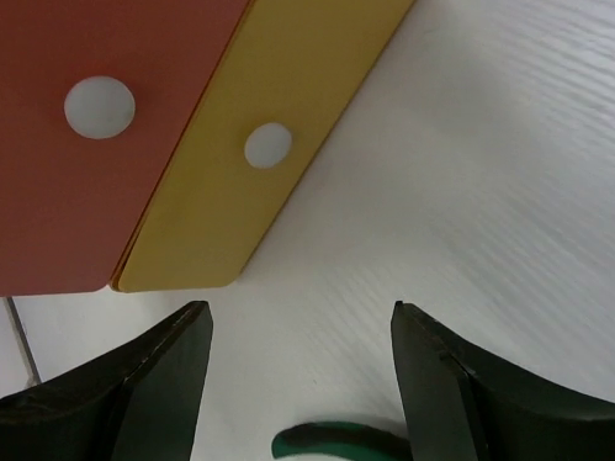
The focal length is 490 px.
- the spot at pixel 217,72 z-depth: 6.8 inches
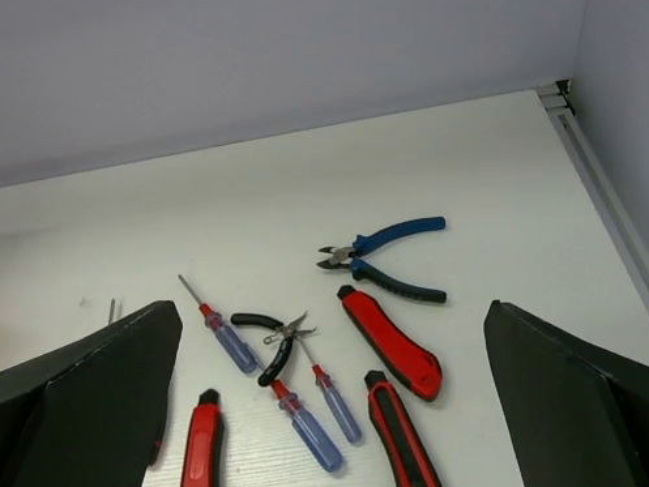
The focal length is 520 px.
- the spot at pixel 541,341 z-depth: 4.2 inches
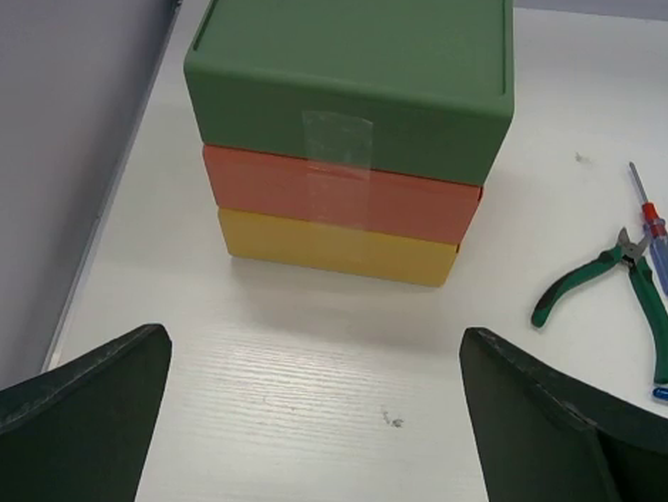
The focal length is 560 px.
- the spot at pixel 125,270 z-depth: 20.0 inches
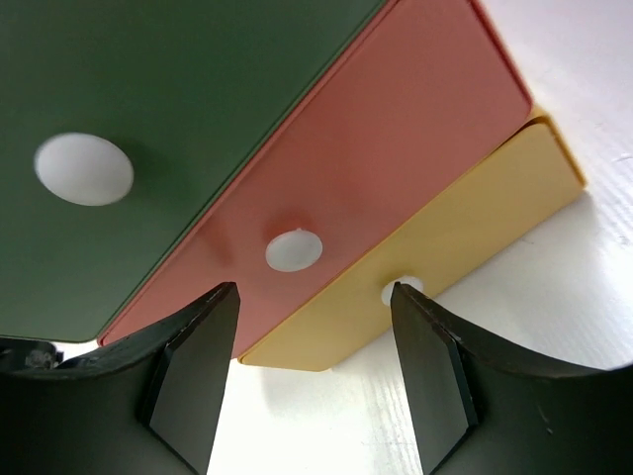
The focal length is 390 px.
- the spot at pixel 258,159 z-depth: 4.5 inches
